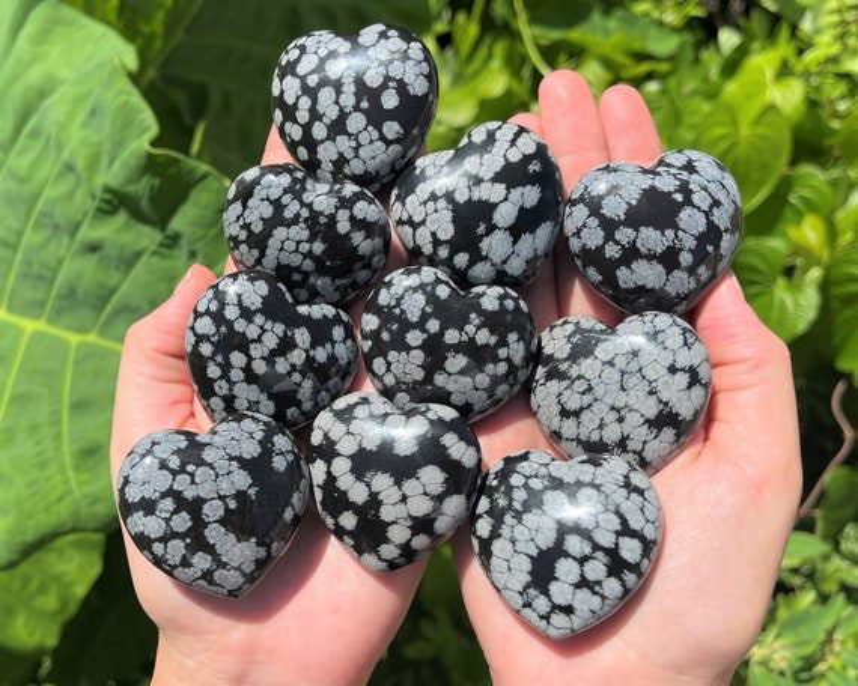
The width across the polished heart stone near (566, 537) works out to 4.5 cm.
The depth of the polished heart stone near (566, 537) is 35.7 cm.
